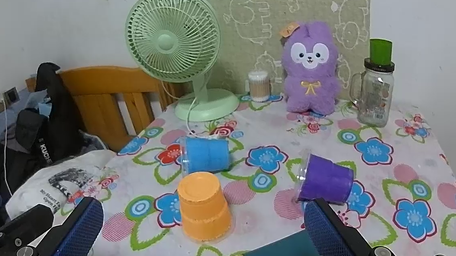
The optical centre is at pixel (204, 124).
Determine the vector, in m, from the camera's origin to the green fan, with components along x right, y down, z forward.

-0.063, -0.209, 0.474

Determine the 3D coordinates of the purple plush toy in the camera frame, defined as x right, y down, z forward, and express them in m.

0.242, -0.159, 0.515

